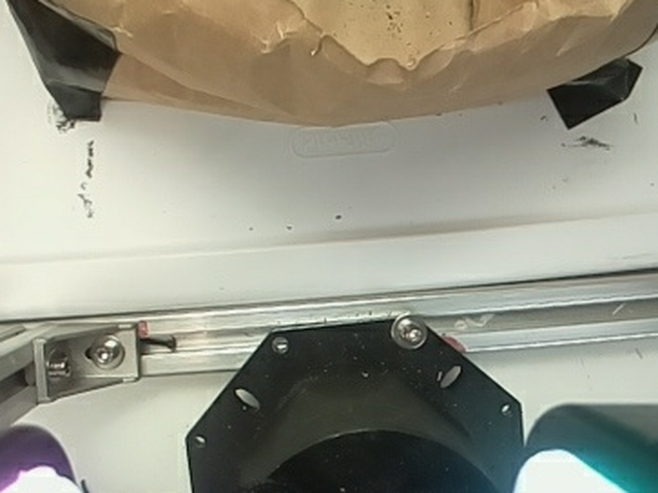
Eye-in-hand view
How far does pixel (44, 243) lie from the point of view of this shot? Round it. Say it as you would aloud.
Twenty-nine centimetres.
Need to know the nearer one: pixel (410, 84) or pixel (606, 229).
Pixel (410, 84).
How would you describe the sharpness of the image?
Somewhat soft, with limited fine detail.
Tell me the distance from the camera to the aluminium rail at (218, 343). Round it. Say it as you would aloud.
Thirty centimetres.
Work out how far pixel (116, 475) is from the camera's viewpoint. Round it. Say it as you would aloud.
Thirty-one centimetres.
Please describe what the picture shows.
The picture shows crumpled brown paper-like material with black tape at its sides on a white surface, above a metal rail with a corner bracket and a black angular plate with holes.
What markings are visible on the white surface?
The white surface bears scattered dark specks and smudges, along with a faint raised oval emblem.
